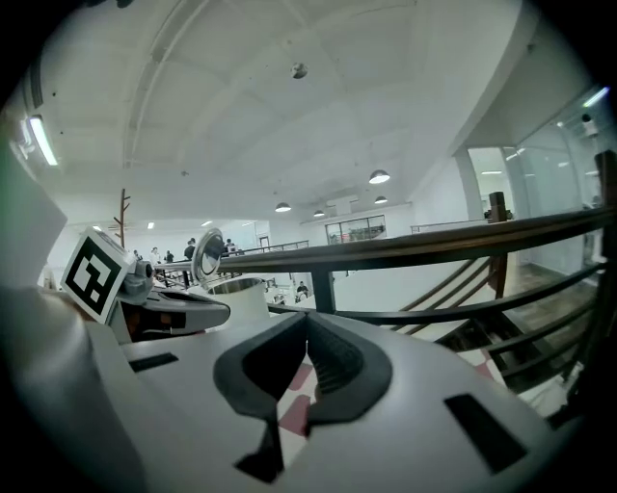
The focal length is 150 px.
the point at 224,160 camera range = 3.22m.
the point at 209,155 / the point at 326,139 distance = 2.91m.
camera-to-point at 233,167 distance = 3.57m.
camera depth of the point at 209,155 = 2.90m.
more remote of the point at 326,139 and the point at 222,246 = The point at 326,139.
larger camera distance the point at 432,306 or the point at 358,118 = The point at 358,118.
